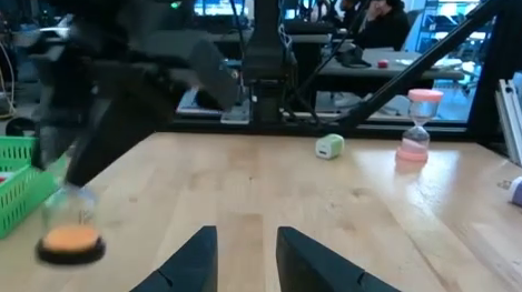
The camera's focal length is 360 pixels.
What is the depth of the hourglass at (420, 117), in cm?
50.2
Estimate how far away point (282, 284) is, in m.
0.099
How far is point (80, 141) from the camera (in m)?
0.216
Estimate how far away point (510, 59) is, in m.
0.550
